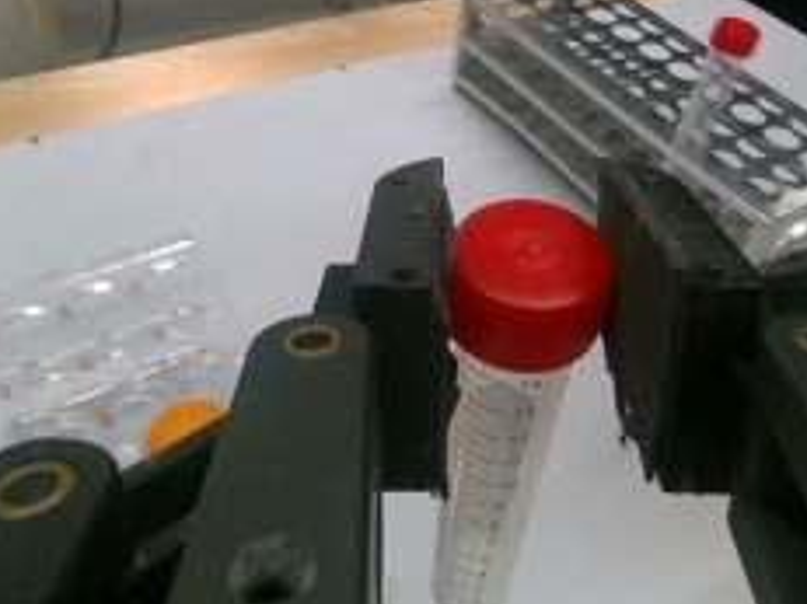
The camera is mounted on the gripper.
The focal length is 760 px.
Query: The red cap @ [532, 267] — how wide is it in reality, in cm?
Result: 1.9 cm.
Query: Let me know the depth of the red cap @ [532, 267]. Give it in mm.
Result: 93 mm.
